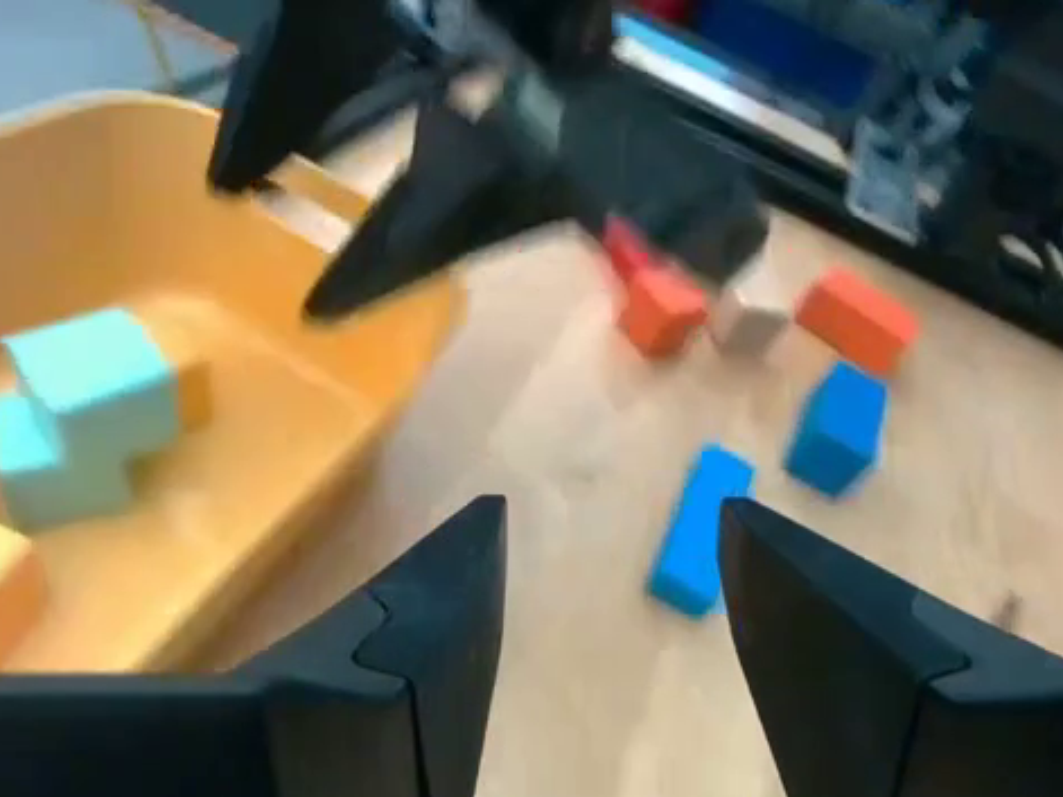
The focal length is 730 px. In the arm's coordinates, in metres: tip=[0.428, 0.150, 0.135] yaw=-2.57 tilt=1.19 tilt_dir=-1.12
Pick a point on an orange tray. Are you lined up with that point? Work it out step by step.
Orange tray: pixel (34, 222)
Going straight down, the gripper lands: below the image
Offset right in the image ≈ -0.161 m
Offset up in the image ≈ 0.147 m
Image right, in the arm's axes = (cos(yaw), sin(yaw)) = (cos(-2.57), sin(-2.57)) = (-0.841, -0.541)
Image up, in the arm's axes = (-sin(yaw), cos(yaw)) = (0.541, -0.841)
Move = offset right × image right + offset up × image up = -0.161 × (-0.841, -0.541) + 0.147 × (0.541, -0.841) = (0.215, -0.037) m
New position = tip + move = (0.428, 0.150) + (0.215, -0.037) = (0.643, 0.113) m
Distance to move = √(0.215² + (-0.037)²) = 0.218 m
Lined up (within 0.02 m)? 0.218 ≥ 0.02, so no
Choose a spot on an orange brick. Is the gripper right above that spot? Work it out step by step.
Orange brick: pixel (851, 314)
Going straight down, the gripper lands: below the image
Offset right in the image ≈ 0.195 m
Offset up in the image ≈ 0.270 m
Image right, in the arm's axes = (cos(yaw), sin(yaw)) = (cos(-2.57), sin(-2.57)) = (-0.841, -0.541)
Image up, in the arm's axes = (-sin(yaw), cos(yaw)) = (0.541, -0.841)
Move = offset right × image right + offset up × image up = 0.195 × (-0.841, -0.541) + 0.270 × (0.541, -0.841) = (-0.018, -0.333) m
New position = tip + move = (0.428, 0.150) + (-0.018, -0.333) = (0.410, -0.183) m
Distance to move = √((-0.018)² + (-0.333)²) = 0.333 m
Lined up (within 0.02 m)? 0.333 ≥ 0.02, so no
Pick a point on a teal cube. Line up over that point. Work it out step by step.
Teal cube: pixel (95, 373)
Going straight down, the gripper lands: below the image
Offset right in the image ≈ -0.114 m
Offset up in the image ≈ 0.079 m
Image right, in the arm's axes = (cos(yaw), sin(yaw)) = (cos(-2.57), sin(-2.57)) = (-0.841, -0.541)
Image up, in the arm's axes = (-sin(yaw), cos(yaw)) = (0.541, -0.841)
Move = offset right × image right + offset up × image up = -0.114 × (-0.841, -0.541) + 0.079 × (0.541, -0.841) = (0.139, -0.005) m
New position = tip + move = (0.428, 0.150) + (0.139, -0.005) = (0.567, 0.145) m
Distance to move = √(0.139² + (-0.005)²) = 0.139 m
Already lined up (within 0.02 m)? 0.139 ≥ 0.02, so no
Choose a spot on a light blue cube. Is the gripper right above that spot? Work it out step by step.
Light blue cube: pixel (833, 452)
Going straight down, the gripper lands: below the image
Offset right in the image ≈ 0.154 m
Offset up in the image ≈ 0.159 m
Image right, in the arm's axes = (cos(yaw), sin(yaw)) = (cos(-2.57), sin(-2.57)) = (-0.841, -0.541)
Image up, in the arm's axes = (-sin(yaw), cos(yaw)) = (0.541, -0.841)
Move = offset right × image right + offset up × image up = 0.154 × (-0.841, -0.541) + 0.159 × (0.541, -0.841) = (-0.043, -0.217) m
New position = tip + move = (0.428, 0.150) + (-0.043, -0.217) = (0.385, -0.067) m
Distance to move = √((-0.043)² + (-0.217)²) = 0.221 m
Lined up (within 0.02 m)? 0.221 ≥ 0.02, so no
